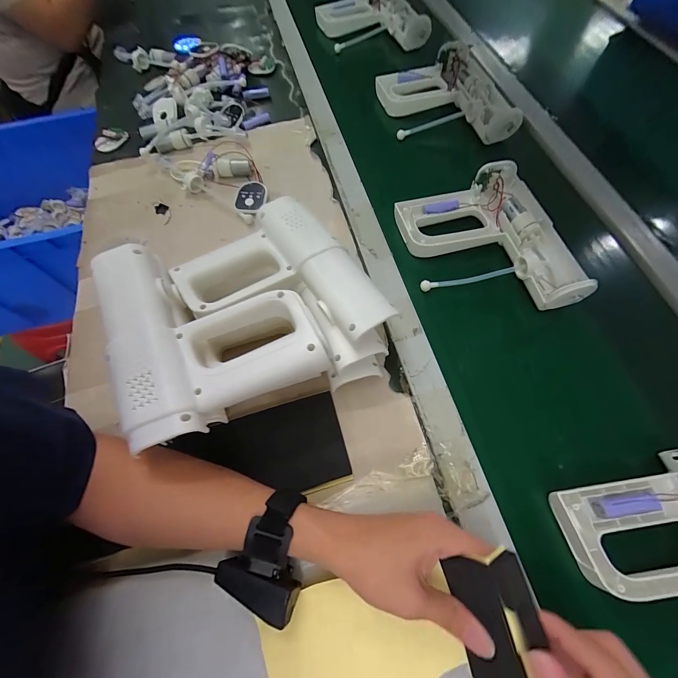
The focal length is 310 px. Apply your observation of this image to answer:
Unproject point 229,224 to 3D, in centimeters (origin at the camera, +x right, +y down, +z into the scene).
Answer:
(-17.2, -17.9, 49.1)

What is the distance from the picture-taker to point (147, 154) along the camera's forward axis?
553 mm

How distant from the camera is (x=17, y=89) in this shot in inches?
32.01

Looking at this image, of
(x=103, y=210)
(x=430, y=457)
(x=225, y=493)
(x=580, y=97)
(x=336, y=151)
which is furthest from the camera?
(x=580, y=97)

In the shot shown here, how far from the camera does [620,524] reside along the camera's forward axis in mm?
280

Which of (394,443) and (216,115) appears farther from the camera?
(216,115)

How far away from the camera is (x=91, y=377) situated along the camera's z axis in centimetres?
39.5

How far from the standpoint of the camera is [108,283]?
1.008 feet

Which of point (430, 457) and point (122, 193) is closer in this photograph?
point (430, 457)

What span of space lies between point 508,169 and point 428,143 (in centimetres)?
15.8

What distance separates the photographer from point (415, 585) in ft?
0.72

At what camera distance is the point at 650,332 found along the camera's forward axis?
1.289 ft

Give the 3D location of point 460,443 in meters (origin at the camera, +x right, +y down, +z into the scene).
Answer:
(0.128, 0.111, 0.331)

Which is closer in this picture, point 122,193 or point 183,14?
point 122,193

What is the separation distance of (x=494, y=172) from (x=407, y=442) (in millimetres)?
384

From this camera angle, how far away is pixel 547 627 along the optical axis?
216 millimetres

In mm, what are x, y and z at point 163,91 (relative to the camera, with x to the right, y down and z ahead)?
(-336, -474, 600)

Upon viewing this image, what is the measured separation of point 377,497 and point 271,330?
0.20 meters

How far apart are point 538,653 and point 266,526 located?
0.20 metres

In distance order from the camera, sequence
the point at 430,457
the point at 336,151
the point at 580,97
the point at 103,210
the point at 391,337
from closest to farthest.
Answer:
the point at 430,457 → the point at 391,337 → the point at 103,210 → the point at 336,151 → the point at 580,97

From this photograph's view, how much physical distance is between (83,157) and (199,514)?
94.3 centimetres

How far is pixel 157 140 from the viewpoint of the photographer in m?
0.54

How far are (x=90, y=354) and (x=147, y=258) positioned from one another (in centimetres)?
18.1
